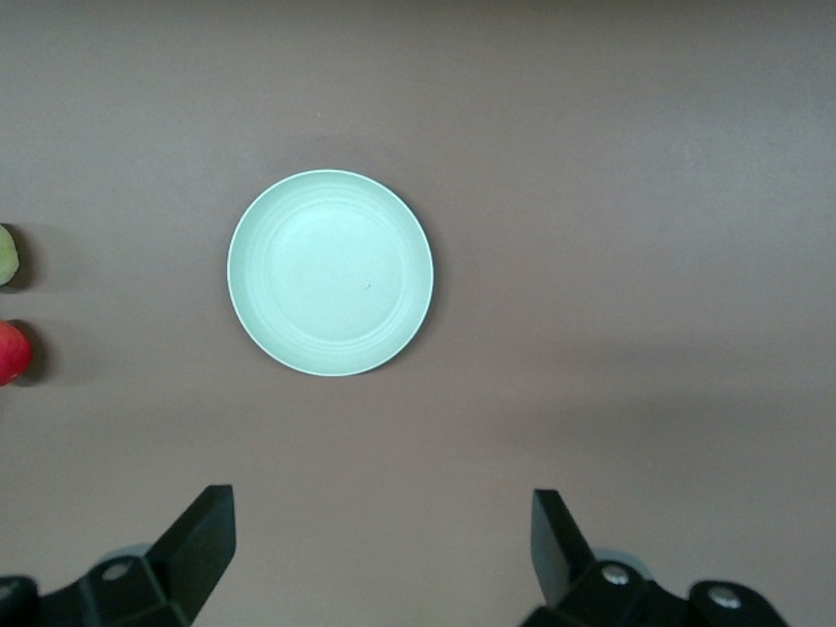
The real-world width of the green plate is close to 226 mm.
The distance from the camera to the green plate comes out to 569 mm.
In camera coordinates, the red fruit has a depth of 560 mm.
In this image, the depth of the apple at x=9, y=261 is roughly 559 mm.
